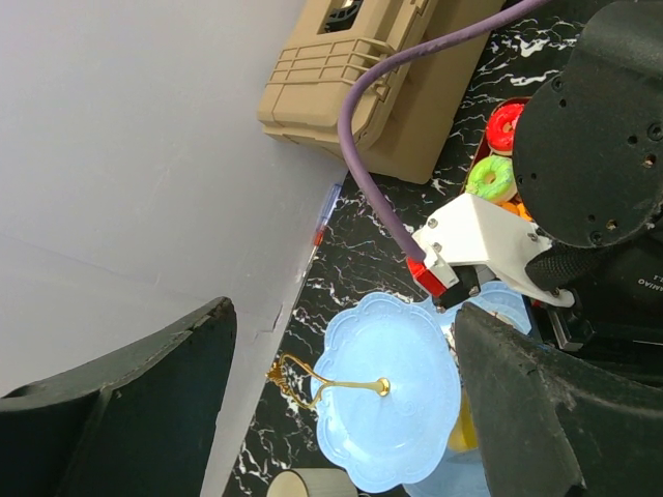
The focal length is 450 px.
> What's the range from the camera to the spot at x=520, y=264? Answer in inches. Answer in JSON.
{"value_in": 8.4}
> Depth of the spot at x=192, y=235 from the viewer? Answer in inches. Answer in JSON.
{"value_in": 28.3}
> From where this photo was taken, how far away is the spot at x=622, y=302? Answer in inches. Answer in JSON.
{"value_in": 8.1}
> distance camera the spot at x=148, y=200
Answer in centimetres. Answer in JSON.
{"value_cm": 67.3}
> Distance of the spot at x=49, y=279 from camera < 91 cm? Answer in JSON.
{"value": true}
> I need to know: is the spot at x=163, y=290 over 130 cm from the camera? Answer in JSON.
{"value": false}
